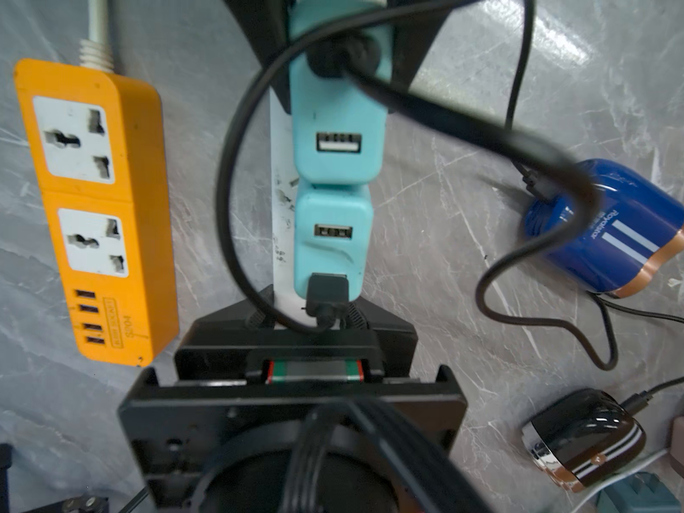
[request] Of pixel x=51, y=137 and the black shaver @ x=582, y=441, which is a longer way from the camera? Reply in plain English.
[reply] Comparing how far pixel x=51, y=137 and the black shaver @ x=582, y=441 are from the camera, the farther is the black shaver @ x=582, y=441.
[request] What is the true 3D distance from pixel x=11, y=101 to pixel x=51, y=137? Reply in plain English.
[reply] Measured point to point, pixel x=11, y=101 and pixel x=51, y=137 are 2.2 inches apart.
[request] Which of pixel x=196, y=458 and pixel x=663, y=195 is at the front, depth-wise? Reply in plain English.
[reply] From the camera's viewpoint, the closer of pixel x=196, y=458 and pixel x=663, y=195 is pixel x=196, y=458.
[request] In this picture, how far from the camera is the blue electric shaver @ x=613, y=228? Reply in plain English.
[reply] The blue electric shaver @ x=613, y=228 sits 5.8 inches from the camera.
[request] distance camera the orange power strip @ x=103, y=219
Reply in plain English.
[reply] In this image, the depth of the orange power strip @ x=103, y=219 is roughly 6.1 inches.
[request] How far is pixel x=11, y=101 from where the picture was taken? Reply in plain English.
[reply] Pixel x=11, y=101 sits 6.5 inches from the camera.
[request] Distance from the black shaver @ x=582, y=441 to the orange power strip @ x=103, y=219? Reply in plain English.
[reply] The vector from the orange power strip @ x=103, y=219 to the black shaver @ x=582, y=441 has a length of 12.9 inches.
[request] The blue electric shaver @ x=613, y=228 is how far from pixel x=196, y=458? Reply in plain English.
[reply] The distance of pixel x=196, y=458 from the blue electric shaver @ x=613, y=228 is about 8.1 inches.
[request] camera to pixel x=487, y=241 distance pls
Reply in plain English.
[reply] The depth at pixel x=487, y=241 is 7.2 inches.
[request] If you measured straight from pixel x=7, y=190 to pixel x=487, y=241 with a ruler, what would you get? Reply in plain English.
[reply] From pixel x=7, y=190 to pixel x=487, y=241 it is 12.0 inches.
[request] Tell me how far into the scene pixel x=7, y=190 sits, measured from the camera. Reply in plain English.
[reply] From where the picture was taken, pixel x=7, y=190 is about 7.2 inches away.
